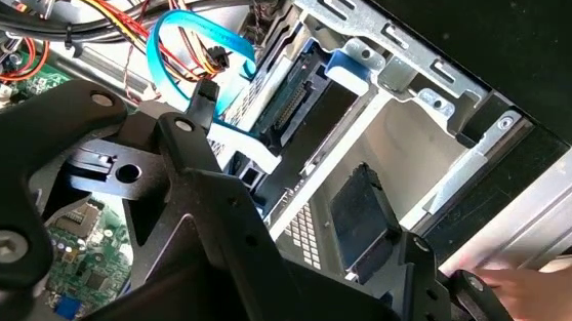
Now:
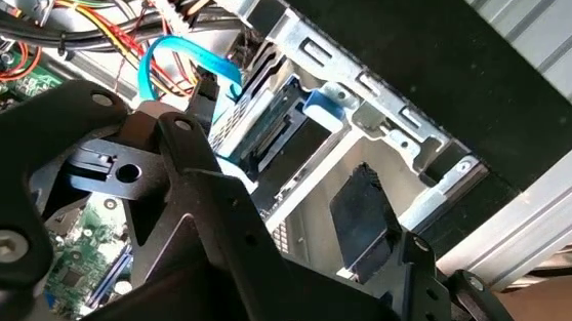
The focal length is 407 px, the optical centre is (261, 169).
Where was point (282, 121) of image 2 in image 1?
[302, 89]
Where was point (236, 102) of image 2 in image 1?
[251, 80]
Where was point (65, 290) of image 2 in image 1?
[89, 294]
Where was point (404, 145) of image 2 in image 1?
[437, 104]
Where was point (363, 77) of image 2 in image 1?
[389, 29]
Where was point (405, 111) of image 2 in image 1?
[437, 64]
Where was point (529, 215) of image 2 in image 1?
[566, 187]
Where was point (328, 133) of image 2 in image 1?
[354, 97]
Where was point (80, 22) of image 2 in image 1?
[86, 13]
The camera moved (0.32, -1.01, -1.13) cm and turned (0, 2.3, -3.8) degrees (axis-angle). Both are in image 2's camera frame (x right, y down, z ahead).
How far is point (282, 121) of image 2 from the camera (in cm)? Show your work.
In image 1: (302, 89)
Lens distortion: small
Corrected for the turn = (302, 89) rotated by (0, -2.3, 3.8) degrees = (291, 92)
Disparity in y = 92 - 121 = -29 px
Pixels from centre = 92 - 169 = -77 px
Depth = (focal length * move down - pixels from centre * move ahead) / disparity = (407 * (-1.01) - (-77) * (-1.13)) / (-29) = (-411.07 - 87.01) / (-29) = -498.08 / (-29) = 17.2 cm
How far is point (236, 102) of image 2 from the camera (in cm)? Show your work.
In image 1: (251, 80)
Lens distortion: small
Corrected for the turn = (251, 80) rotated by (0, -2.3, 3.8) degrees = (241, 79)
Disparity in y = 79 - 102 = -23 px
Pixels from centre = 79 - 169 = -90 px
Depth = (focal length * move down - pixels from centre * move ahead) / disparity = (407 * (-1.01) - (-90) * (-1.13)) / (-23) = (-411.07 - 101.7) / (-23) = -512.77 / (-23) = 22.3 cm
